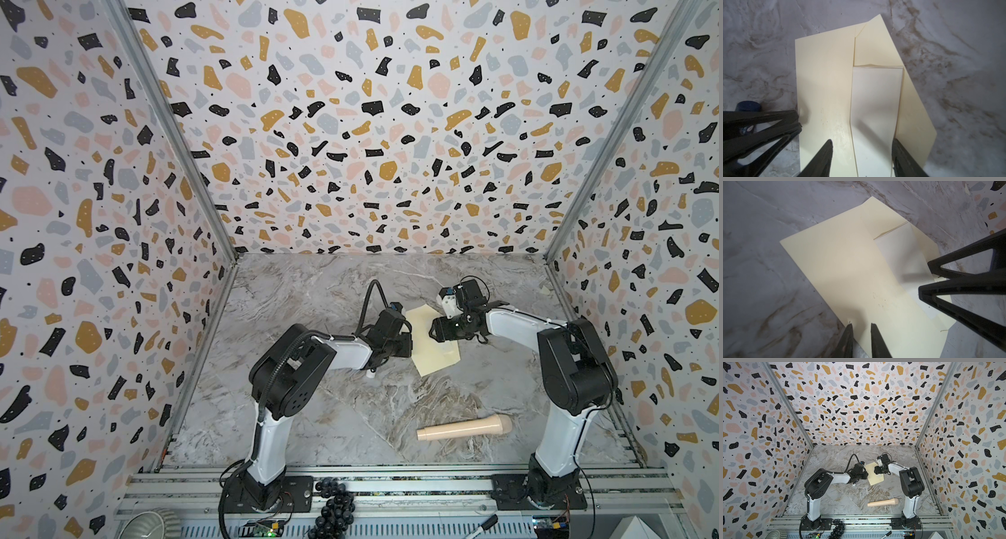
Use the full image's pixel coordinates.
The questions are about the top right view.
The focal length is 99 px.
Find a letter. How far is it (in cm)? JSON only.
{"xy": [875, 94], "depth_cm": 10.9}
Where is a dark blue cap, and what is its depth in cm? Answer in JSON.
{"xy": [748, 105], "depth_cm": 15.3}
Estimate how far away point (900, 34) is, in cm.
10.8
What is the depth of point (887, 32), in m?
0.11
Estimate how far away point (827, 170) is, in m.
0.08
